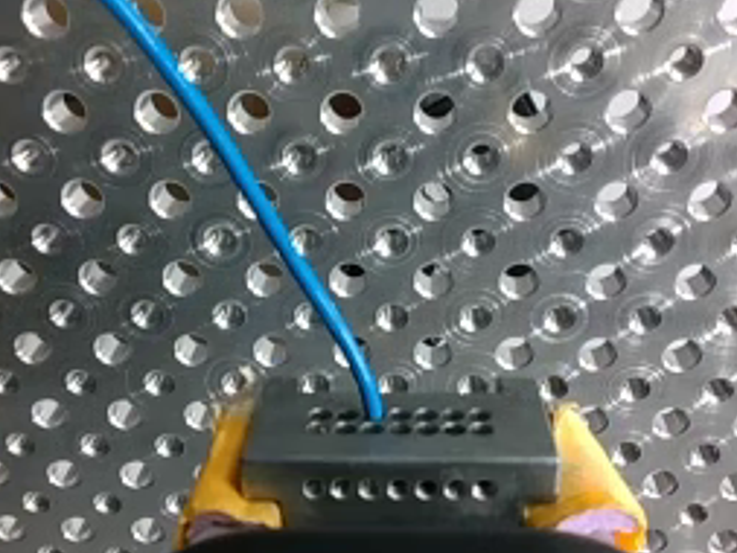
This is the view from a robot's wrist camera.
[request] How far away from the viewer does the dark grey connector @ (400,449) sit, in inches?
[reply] 4.5 inches
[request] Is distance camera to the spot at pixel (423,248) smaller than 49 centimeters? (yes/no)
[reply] yes
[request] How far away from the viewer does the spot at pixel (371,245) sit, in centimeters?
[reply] 20.4 centimeters
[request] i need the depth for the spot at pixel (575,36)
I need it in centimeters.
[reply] 18.0 centimeters
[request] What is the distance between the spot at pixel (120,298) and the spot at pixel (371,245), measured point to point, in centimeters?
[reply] 6.3 centimeters
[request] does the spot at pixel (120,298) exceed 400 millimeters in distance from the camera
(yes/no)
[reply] no
